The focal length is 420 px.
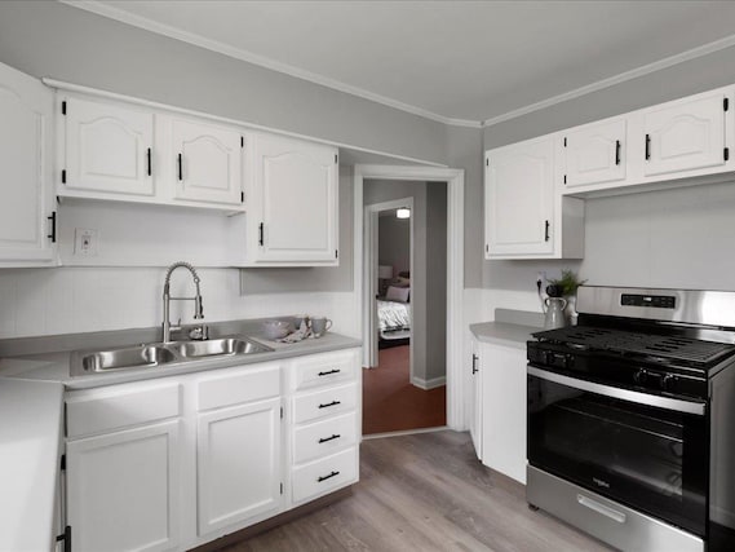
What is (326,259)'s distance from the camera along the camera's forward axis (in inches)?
99.1

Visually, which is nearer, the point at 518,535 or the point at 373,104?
the point at 518,535

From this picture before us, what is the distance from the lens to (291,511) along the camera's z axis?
2.17m

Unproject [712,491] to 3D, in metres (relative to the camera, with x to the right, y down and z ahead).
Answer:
(1.39, 0.87, 1.75)

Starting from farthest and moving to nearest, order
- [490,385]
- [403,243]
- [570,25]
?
[403,243], [490,385], [570,25]

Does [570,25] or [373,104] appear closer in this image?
[570,25]

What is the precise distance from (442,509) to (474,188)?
2.26 metres

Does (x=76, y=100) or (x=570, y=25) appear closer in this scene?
(x=76, y=100)

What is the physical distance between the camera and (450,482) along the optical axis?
2.56m

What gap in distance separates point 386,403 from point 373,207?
216cm

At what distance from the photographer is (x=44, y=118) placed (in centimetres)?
162

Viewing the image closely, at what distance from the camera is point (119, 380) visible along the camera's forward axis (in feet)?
5.19

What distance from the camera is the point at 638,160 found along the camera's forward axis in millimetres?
2181

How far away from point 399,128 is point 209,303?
175cm

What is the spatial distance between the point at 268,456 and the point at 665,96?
2.84 metres

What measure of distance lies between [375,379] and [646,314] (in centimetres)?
291

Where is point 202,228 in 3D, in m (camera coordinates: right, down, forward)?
(-0.93, -0.27, 2.32)

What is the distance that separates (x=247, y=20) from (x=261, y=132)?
20.4 inches

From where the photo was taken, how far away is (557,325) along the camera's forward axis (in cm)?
265

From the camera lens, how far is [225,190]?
2.10 meters

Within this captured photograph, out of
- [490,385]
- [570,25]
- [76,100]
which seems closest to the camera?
[76,100]

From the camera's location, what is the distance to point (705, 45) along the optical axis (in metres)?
2.20

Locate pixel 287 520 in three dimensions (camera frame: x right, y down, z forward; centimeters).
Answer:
(-42, 126, 216)
